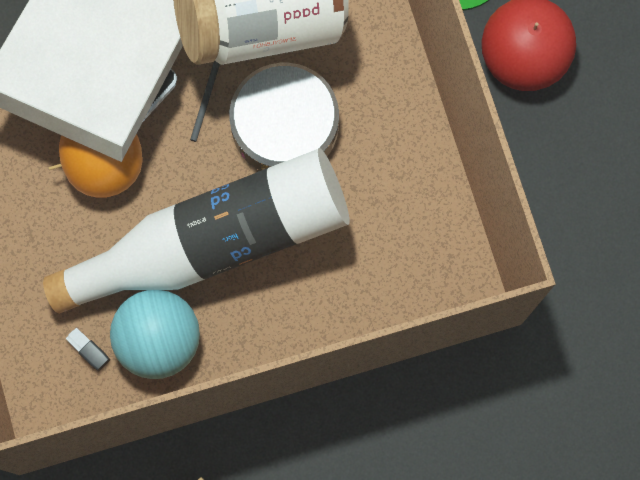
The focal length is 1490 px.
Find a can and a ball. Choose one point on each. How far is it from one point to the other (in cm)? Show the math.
Can: at (283, 114), depth ≈ 114.6 cm
Ball: at (154, 334), depth ≈ 107.9 cm
Gap across the image ≈ 18.9 cm
Depth gap = 114.6 - 107.9 = 6.7 cm
Distance = sqrt(gap across the image^2 + depth gap^2) = sqrt(18.9^2 + 6.7^2) = 20.1 cm
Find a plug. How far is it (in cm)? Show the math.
Position in the image: (88, 350)
Edge pixels: (70, 333), (104, 365)
Size in pixels = sqrt((104 - 70)^2 + (365 - 333)^2) = 47 px
Physical size ≈ 3.6 cm
Depth = focal length * physical size / size in pixels = 1490 * 3.6 / 47 = 114.1 cm
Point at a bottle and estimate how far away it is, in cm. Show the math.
Position in the image: (212, 233)
Edge pixels: (46, 297), (339, 184)
Size in pixels = sqrt((339 - 46)^2 + (297 - 184)^2) = 314 px
Physical size ≈ 23.5 cm
Depth = focal length * physical size / size in pixels = 1490 * 23.5 / 314 = 111.5 cm
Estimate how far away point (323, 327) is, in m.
1.146
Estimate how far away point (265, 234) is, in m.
1.071
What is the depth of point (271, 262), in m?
1.157
